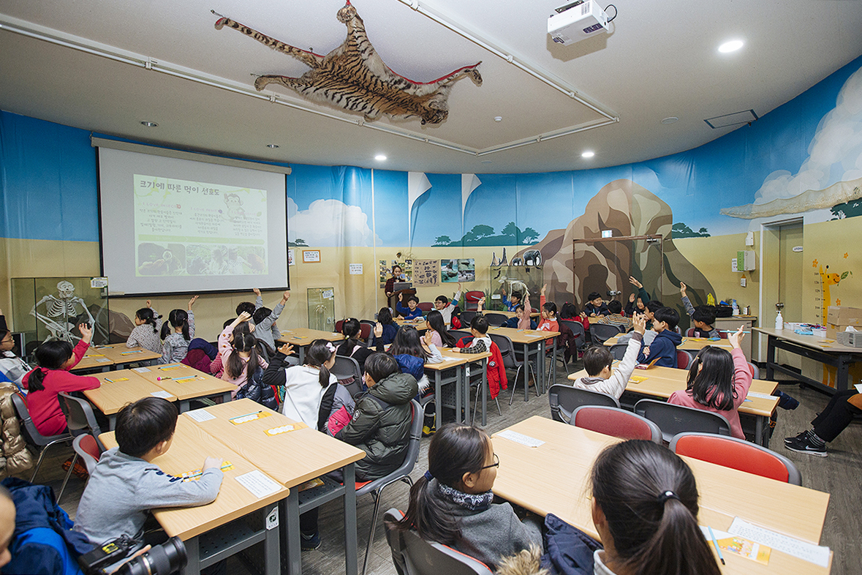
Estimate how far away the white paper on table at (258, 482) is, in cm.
174.8
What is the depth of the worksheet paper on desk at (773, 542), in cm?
132.0
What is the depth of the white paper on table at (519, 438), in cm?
218.9
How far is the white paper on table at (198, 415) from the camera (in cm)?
262.5
